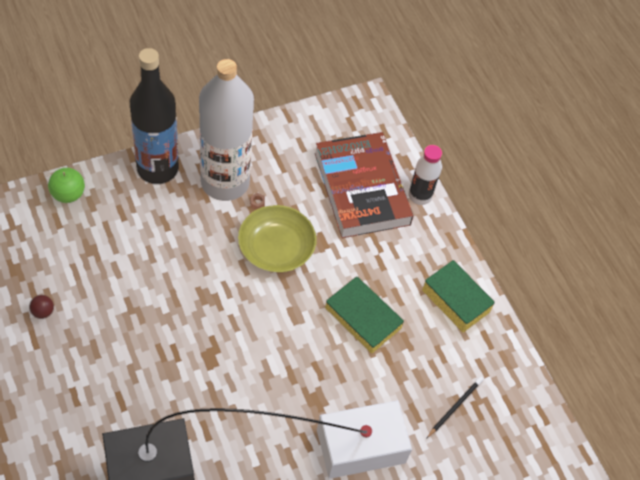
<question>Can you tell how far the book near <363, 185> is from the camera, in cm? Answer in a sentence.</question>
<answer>The image puts the book near <363, 185> at a depth of 188 centimeters.</answer>
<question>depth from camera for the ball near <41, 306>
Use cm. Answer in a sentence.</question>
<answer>The estimated depth of the ball near <41, 306> from the camera is 170 centimeters.</answer>
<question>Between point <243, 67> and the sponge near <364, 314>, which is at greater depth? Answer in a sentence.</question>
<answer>For point <243, 67> versus the sponge near <364, 314>, the deeper object is point <243, 67>.</answer>
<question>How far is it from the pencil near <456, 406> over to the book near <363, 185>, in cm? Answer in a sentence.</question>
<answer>As the crow flies, the pencil near <456, 406> to the book near <363, 185> is 43 centimeters.</answer>
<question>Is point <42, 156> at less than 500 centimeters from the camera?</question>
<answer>Yes.</answer>
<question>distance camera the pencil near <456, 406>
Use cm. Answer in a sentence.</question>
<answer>Judging by eye, the pencil near <456, 406> is 170 centimeters from the camera.</answer>
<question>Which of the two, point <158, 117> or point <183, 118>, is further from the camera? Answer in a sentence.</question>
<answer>Between point <158, 117> and point <183, 118>, the one lying at greater depth is point <183, 118>.</answer>
